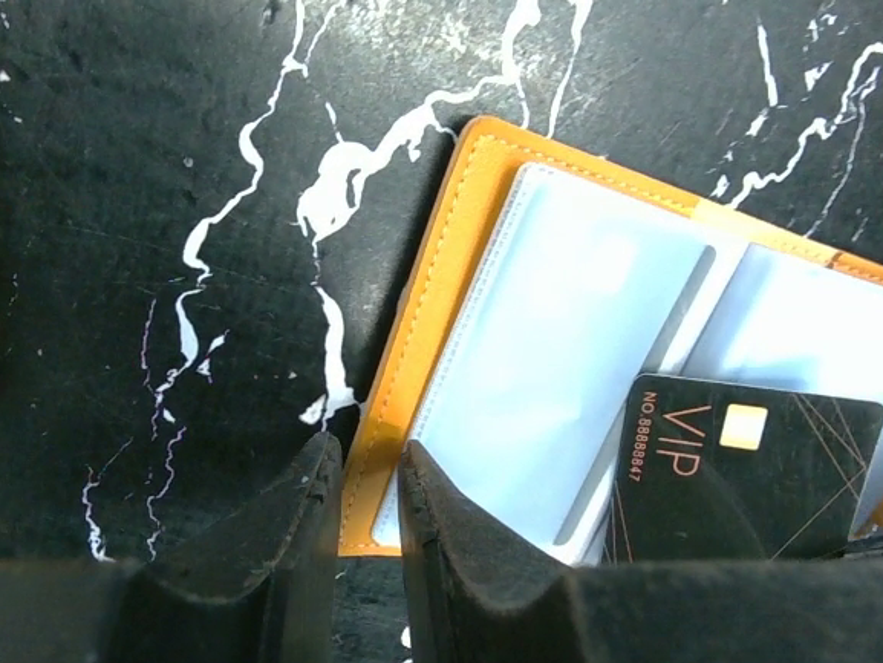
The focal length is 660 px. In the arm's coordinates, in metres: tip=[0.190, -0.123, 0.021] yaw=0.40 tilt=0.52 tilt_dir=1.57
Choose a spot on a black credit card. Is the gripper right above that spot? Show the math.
Black credit card: at (742, 458)
Going straight down, the gripper lands at: (362, 444)
Error right in the picture ≈ 0.088 m
Error up in the picture ≈ -0.003 m
Picture right, in the arm's axes = (cos(yaw), sin(yaw)) = (cos(0.40), sin(0.40)) = (0.921, 0.389)
Picture up, in the arm's axes = (-sin(yaw), cos(yaw)) = (-0.389, 0.921)
Move = error right × picture right + error up × picture up = 0.088 × (0.921, 0.389) + (-0.003) × (-0.389, 0.921) = (0.082, 0.031) m
New position = tip + move = (0.190, -0.123) + (0.082, 0.031) = (0.272, -0.092) m
Length of the move = √(0.082² + 0.031²) = 0.088 m
Lined up (within 0.02 m)? 0.088 ≥ 0.02, so no
